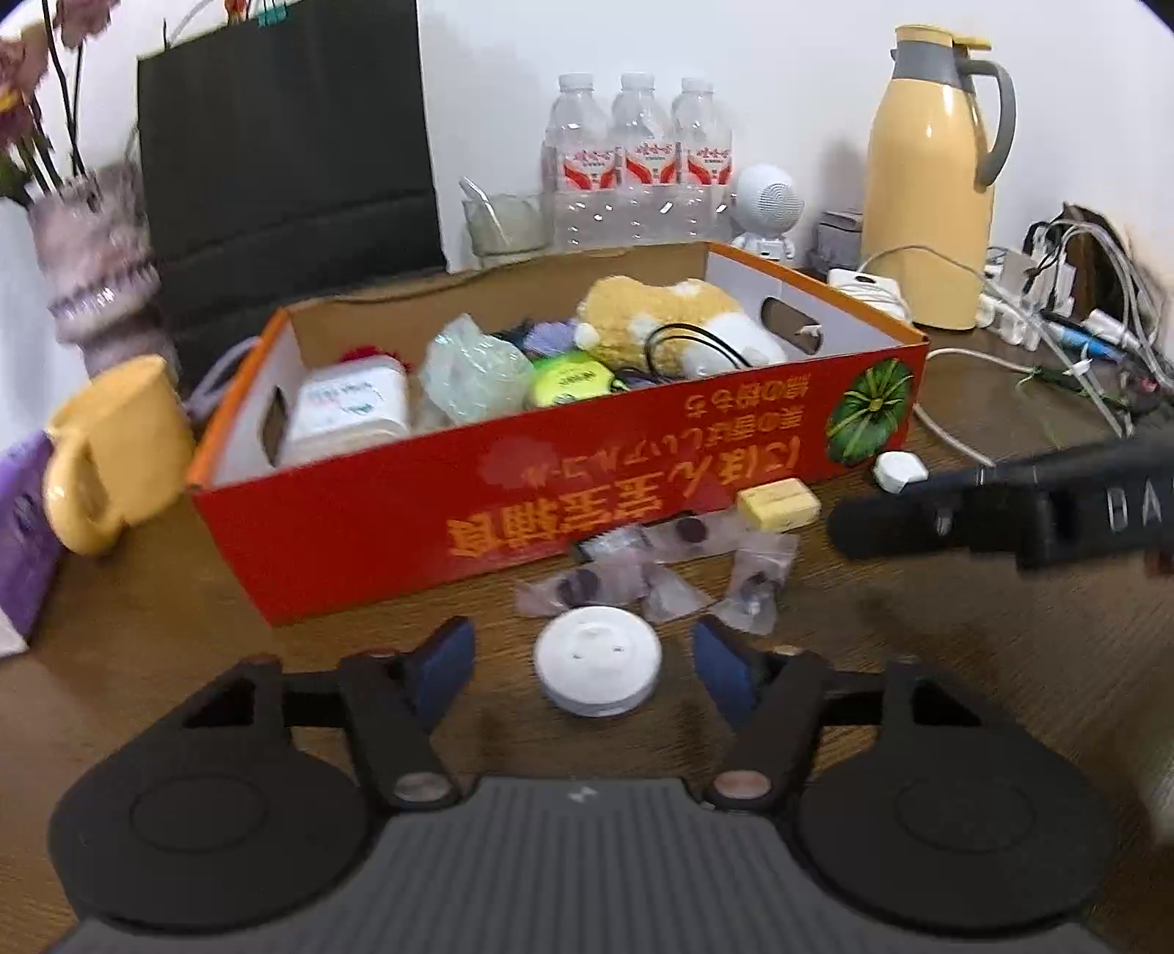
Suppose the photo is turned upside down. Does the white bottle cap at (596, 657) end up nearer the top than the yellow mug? Yes
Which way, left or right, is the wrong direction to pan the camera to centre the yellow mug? Right
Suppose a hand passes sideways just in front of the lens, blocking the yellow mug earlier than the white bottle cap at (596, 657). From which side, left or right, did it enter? Left
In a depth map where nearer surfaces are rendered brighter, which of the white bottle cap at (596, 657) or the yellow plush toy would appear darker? The yellow plush toy
